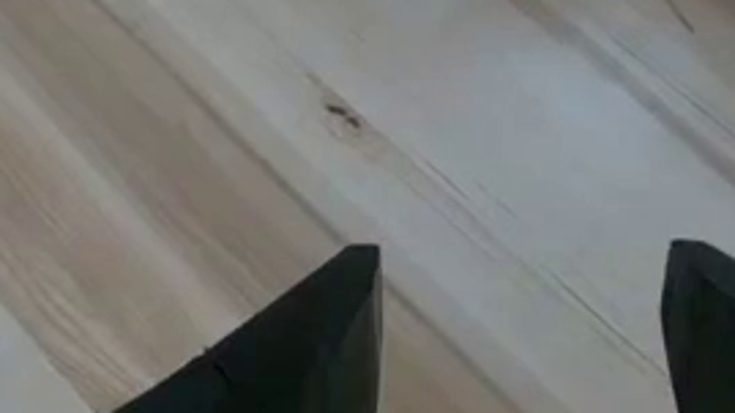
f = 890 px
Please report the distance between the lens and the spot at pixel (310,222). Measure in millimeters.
It's about 236 mm away.
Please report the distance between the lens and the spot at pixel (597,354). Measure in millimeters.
It's about 217 mm away.
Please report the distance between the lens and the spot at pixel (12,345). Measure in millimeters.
It's about 250 mm away.
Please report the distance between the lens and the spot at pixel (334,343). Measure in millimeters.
It's about 80 mm away.
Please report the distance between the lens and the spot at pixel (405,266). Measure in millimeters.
It's about 230 mm away.
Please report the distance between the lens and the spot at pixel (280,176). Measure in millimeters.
It's about 239 mm away.
